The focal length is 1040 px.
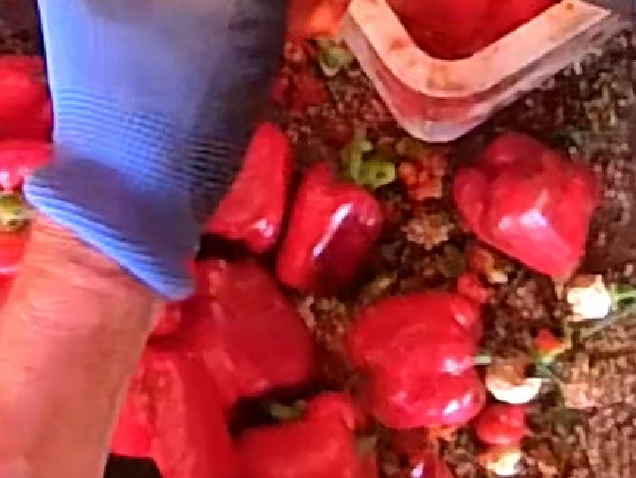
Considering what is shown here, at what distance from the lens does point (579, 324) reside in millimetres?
787

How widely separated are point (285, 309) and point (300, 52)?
0.671ft

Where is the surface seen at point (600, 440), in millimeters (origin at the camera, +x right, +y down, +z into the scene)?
(216, 153, 789)

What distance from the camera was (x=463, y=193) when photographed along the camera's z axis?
74.3cm

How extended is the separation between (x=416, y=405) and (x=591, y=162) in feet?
0.766

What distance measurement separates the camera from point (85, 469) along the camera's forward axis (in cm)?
31.8

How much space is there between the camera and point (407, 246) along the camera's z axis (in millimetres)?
803

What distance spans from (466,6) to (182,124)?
0.291 meters

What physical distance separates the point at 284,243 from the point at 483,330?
163 millimetres

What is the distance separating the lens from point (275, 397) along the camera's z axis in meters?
0.766

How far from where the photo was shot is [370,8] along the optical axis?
464mm

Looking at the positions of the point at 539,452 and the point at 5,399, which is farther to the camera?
the point at 539,452

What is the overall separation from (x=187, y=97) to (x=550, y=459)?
1.945 feet

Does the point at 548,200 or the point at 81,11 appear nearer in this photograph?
the point at 81,11

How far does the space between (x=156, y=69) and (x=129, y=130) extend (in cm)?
1.9

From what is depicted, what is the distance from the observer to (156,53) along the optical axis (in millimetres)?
283

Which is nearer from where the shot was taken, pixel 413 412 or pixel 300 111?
pixel 413 412

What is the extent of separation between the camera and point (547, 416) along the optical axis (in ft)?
2.626

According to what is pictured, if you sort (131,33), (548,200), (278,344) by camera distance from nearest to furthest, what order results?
(131,33) < (548,200) < (278,344)

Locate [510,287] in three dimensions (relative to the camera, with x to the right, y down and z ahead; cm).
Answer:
(14.5, 3.6, 77.9)

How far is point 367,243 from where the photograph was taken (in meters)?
0.782

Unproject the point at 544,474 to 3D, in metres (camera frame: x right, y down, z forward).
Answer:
(0.170, 0.177, 0.778)

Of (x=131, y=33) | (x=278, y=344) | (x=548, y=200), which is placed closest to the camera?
(x=131, y=33)
